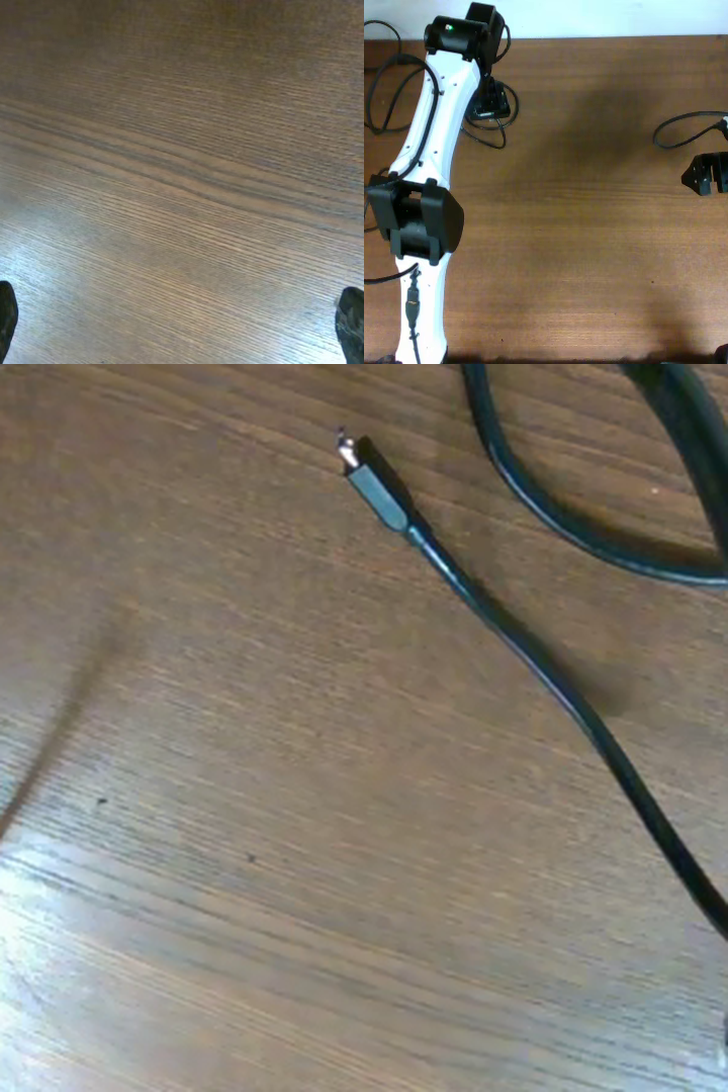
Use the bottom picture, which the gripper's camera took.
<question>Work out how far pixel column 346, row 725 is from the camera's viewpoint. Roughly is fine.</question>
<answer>9 inches</answer>
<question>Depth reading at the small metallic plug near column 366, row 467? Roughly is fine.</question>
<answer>9 inches</answer>
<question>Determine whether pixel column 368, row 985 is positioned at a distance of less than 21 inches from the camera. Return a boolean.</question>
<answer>True</answer>
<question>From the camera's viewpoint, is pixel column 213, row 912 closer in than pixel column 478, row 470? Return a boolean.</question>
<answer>False</answer>
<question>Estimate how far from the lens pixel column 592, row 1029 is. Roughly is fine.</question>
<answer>10 inches</answer>
